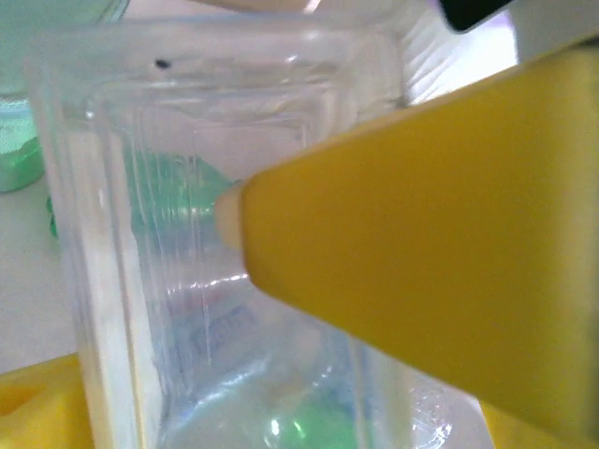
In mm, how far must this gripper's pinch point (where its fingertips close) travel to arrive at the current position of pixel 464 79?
362

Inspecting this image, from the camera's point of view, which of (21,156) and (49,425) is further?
(21,156)

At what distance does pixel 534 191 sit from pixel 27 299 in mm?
279

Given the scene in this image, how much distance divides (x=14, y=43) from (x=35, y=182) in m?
0.097

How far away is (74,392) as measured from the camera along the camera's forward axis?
0.071 meters

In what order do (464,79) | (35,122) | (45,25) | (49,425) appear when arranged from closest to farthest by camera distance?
1. (49,425)
2. (35,122)
3. (45,25)
4. (464,79)

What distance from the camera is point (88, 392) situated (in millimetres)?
75

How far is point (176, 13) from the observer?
1.509ft

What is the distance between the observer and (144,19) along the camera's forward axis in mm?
422

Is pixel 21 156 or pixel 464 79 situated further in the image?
pixel 464 79

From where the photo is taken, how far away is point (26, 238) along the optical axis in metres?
0.244

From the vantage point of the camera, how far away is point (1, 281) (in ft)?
0.738

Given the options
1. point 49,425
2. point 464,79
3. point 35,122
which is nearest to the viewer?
point 49,425

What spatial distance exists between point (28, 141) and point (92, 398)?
8.33 inches

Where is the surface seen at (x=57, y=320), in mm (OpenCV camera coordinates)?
(-154, 61, 231)

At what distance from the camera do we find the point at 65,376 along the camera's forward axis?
0.073 metres

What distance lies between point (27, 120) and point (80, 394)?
0.646ft

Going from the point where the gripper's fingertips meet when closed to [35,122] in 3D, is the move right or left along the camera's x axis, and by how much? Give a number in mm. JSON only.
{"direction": "left", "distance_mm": 147}

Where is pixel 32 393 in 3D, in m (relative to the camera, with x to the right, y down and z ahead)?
(-0.052, 0.033, 0.071)

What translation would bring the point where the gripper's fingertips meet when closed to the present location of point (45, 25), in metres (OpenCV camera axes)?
(-0.160, -0.158, 0.133)

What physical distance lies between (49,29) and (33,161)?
0.084 meters

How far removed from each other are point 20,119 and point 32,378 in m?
0.188

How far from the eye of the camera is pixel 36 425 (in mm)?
61

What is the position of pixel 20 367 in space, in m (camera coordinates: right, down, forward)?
(-0.162, 0.083, 0.210)

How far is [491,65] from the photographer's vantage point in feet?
1.148

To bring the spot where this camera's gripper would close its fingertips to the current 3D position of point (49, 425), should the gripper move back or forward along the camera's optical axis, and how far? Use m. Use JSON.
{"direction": "back", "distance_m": 0.029}
